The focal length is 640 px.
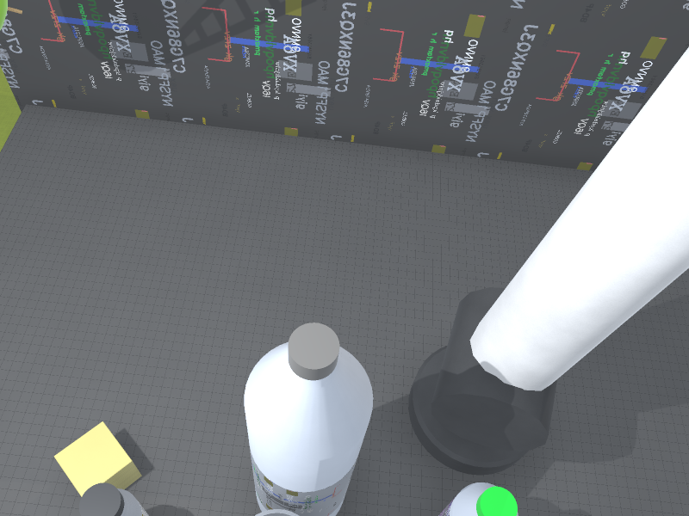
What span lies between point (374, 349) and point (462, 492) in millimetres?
208

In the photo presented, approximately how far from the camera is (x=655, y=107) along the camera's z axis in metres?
0.323

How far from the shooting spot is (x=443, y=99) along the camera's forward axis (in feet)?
2.678

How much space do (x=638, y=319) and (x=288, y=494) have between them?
50.0 cm

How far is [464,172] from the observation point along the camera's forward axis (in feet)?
2.886

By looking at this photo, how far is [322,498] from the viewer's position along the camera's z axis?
1.640 ft

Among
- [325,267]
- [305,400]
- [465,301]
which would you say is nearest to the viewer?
[305,400]

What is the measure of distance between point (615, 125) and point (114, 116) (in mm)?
675

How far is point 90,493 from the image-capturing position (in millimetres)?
480

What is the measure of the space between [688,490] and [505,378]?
293mm

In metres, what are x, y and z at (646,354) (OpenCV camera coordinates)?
(0.352, 0.113, 0.741)

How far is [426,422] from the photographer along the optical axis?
0.637 meters

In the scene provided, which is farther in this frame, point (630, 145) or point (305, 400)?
point (305, 400)

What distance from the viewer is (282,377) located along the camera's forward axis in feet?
1.283

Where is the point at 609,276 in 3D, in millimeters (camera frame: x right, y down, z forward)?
(160, 11, 384)

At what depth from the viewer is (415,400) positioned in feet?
2.135

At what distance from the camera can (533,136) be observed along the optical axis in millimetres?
856

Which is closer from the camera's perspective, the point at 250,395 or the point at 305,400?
the point at 305,400

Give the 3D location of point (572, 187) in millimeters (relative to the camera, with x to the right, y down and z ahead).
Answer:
(315, -97, 880)

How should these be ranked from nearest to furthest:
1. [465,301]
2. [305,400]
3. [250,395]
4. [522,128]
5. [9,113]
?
[305,400] < [250,395] < [465,301] < [522,128] < [9,113]

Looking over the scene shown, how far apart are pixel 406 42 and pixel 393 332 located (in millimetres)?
341

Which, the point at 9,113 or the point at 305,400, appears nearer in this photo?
the point at 305,400

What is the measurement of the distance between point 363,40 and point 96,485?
0.550m
